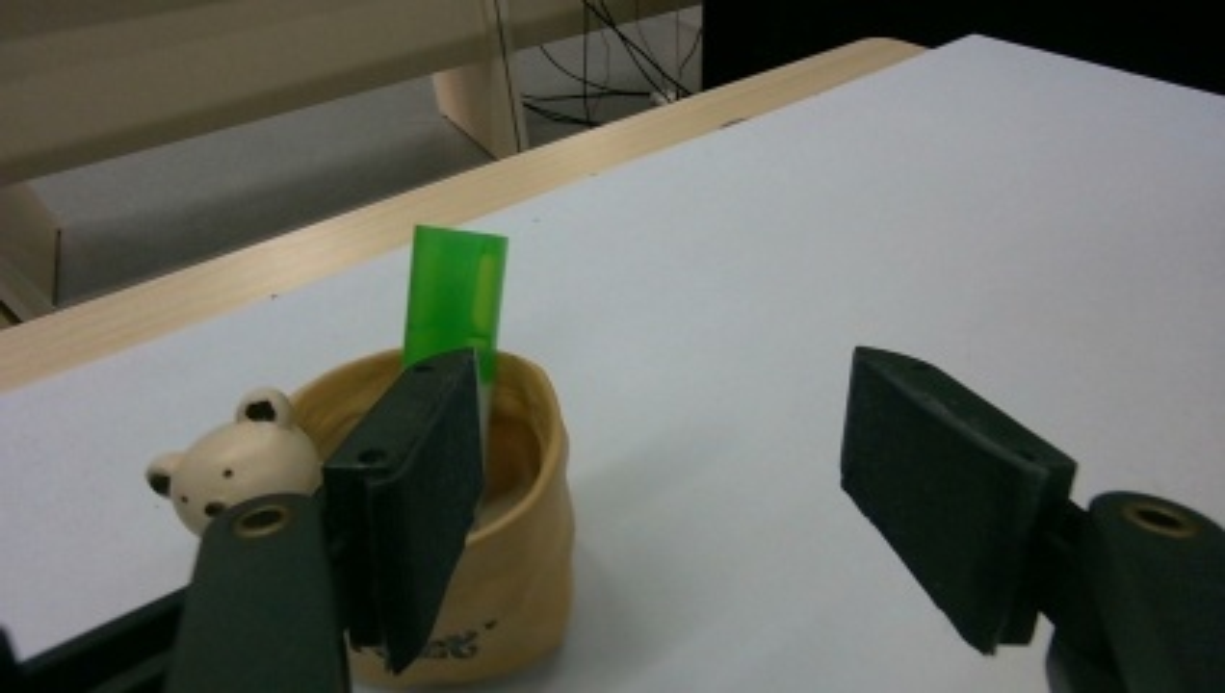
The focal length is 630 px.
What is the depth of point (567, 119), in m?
2.039
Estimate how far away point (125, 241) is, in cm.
170.8
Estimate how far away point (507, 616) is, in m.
0.158
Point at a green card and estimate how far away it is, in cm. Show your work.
Pixel: (455, 295)
Opposite edges: (409, 303), (498, 312)
Apparent size = √((498 − 409)² + (312 − 303)²) = 89 px
Physical size ≈ 2.3 cm
Depth = focal length × physical size ÷ apparent size = 630 × 2.3 ÷ 89 = 16.3 cm
